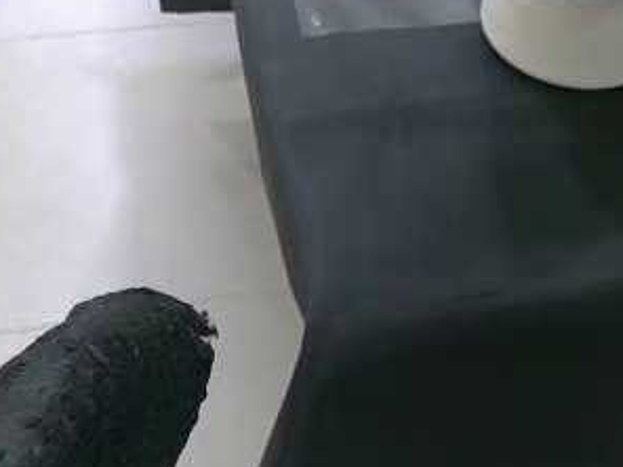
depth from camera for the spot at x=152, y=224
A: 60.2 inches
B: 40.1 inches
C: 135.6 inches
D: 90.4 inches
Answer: B: 40.1 inches
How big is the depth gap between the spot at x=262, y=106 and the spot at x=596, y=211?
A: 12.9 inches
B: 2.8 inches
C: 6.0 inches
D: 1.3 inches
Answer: D: 1.3 inches
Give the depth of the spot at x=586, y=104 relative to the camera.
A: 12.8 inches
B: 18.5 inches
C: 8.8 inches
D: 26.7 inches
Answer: C: 8.8 inches
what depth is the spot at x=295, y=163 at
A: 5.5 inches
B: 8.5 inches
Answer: B: 8.5 inches
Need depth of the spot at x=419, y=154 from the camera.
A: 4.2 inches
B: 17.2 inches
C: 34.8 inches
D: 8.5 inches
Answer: D: 8.5 inches
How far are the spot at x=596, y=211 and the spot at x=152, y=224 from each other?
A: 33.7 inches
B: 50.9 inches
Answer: A: 33.7 inches
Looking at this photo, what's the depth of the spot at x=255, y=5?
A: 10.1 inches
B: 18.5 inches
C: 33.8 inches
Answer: A: 10.1 inches
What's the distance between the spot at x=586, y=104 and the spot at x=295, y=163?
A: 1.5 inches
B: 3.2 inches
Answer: B: 3.2 inches
